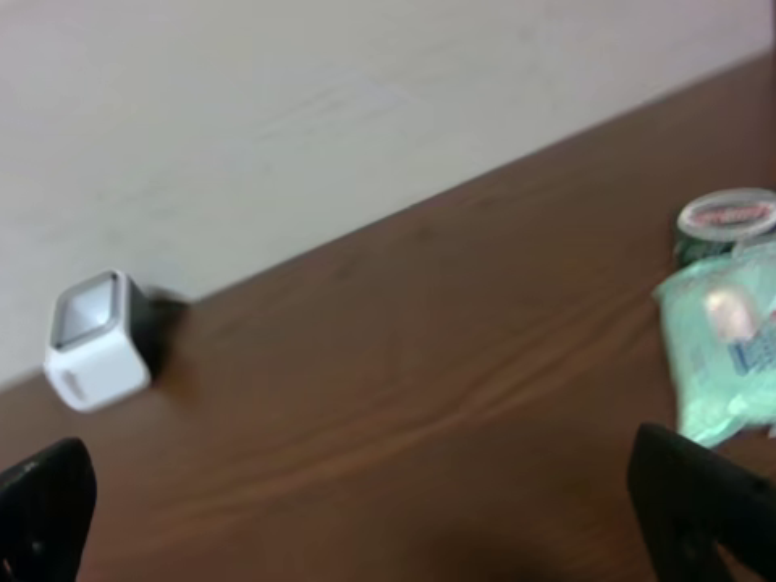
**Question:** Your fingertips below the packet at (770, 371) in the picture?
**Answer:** Yes.

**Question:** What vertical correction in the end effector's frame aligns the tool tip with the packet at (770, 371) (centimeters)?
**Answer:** 6.3 centimeters down.

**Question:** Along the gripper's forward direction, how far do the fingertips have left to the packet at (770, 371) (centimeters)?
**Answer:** 13.1 centimeters.

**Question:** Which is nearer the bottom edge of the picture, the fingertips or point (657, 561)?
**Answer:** Point (657, 561).

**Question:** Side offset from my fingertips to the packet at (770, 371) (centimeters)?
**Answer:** 19.2 centimeters right.

